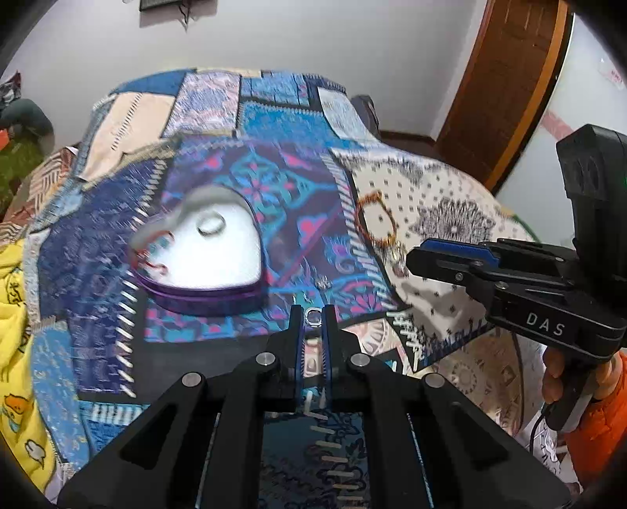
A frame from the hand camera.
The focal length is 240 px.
The range offset of the point at (270, 56) beyond the point at (429, 296) is 812 millimeters.
The camera is separated from the point at (488, 300) by 89 millimeters.
Looking through the camera, the point at (287, 142) is about 297 millimeters away.
